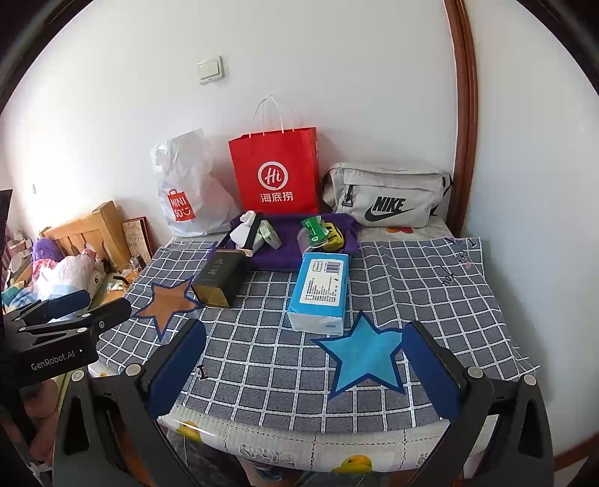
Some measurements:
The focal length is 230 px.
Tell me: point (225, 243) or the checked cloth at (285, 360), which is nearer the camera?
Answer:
the checked cloth at (285, 360)
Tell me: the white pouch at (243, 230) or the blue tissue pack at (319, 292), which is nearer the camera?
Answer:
the blue tissue pack
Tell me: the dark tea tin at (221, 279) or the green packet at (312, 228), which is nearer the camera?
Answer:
the dark tea tin
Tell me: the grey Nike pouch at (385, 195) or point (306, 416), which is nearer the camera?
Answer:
point (306, 416)
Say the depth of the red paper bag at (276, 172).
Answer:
23.7 in
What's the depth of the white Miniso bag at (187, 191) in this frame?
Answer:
22.1 in
